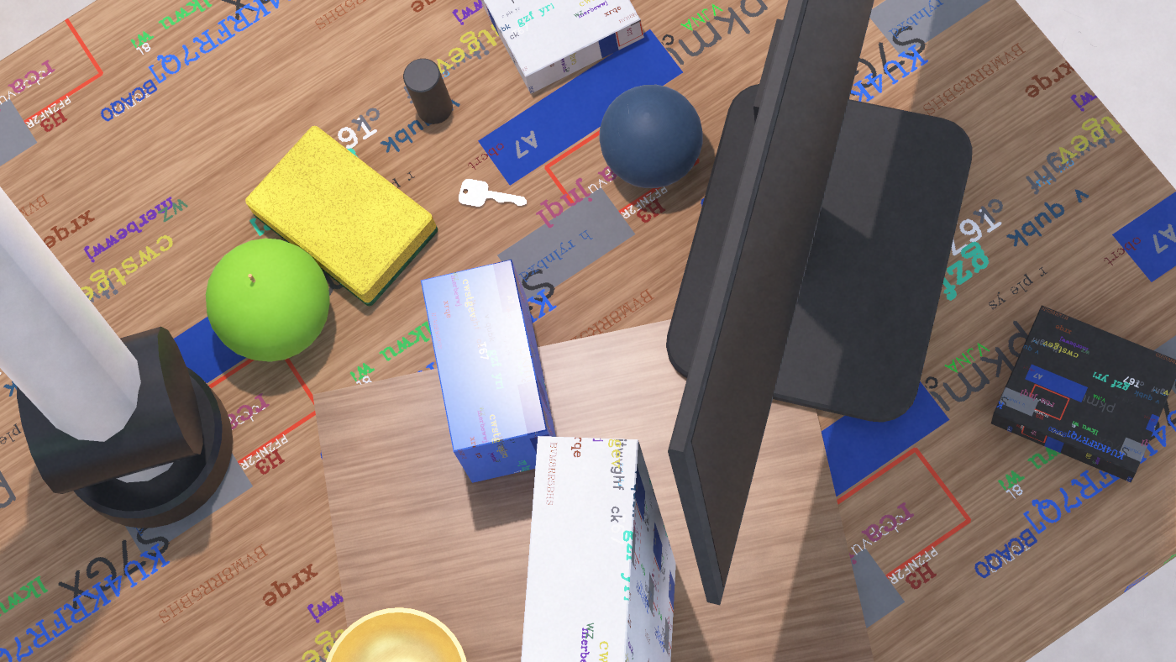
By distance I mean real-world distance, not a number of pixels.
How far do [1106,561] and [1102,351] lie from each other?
135mm

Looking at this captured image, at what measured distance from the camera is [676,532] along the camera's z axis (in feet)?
4.670

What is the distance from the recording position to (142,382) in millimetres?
1355

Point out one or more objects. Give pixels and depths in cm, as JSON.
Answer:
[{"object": "ball", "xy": [651, 136], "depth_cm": 144.5}, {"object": "box", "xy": [1086, 393], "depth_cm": 140.1}]

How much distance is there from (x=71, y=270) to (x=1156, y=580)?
1161mm

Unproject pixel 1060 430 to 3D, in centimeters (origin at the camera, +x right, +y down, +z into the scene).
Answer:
(30.3, 6.4, 139.5)

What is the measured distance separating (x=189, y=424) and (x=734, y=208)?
0.514 meters

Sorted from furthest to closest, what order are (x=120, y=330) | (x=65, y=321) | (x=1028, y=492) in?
(x=120, y=330) → (x=1028, y=492) → (x=65, y=321)

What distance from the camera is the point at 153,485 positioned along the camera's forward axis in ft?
4.715

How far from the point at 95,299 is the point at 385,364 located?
21.4 cm

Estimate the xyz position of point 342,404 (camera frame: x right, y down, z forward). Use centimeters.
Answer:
(-16.7, 5.0, 147.6)

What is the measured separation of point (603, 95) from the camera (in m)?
1.532

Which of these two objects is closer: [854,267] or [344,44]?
[854,267]

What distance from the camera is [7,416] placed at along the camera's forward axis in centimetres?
150.2

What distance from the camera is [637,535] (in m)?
1.150

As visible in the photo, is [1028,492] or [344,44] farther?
[344,44]

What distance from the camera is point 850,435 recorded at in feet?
4.707

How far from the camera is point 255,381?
149.0 cm
